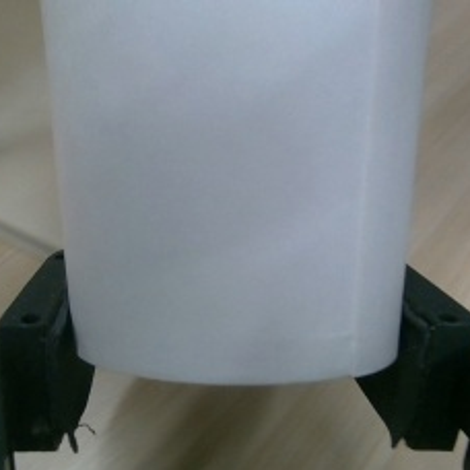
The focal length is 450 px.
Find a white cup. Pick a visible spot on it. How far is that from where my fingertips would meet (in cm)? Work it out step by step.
Where the fingertips would meet: at (213, 277), depth: about 11.4 cm
White cup: at (238, 106), depth: about 5.4 cm
Ahead = object depth - fingertip depth = 5.4 - 11.4 = -6.0 cm
Right of the fingertips: about -0.2 cm
Down from the fingertips: about -2.5 cm
Distance = sqrt(ahead^2 + right^2 + down^2) = sqrt((-6.0)^2 + (-0.2)^2 + (-2.5)^2) = 6.5 cm
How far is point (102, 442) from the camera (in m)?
0.118
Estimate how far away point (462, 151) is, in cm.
18.0
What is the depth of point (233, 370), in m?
0.062
